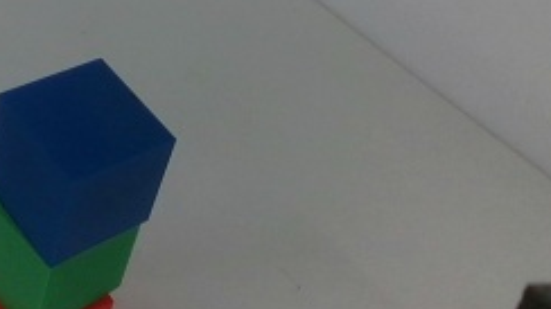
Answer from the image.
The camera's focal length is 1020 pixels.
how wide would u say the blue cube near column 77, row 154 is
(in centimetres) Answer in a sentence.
To grasp the blue cube near column 77, row 154, the gripper must open about 7 cm.
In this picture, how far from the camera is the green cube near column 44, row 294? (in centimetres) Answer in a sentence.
The green cube near column 44, row 294 has a depth from the camera of 40 cm.
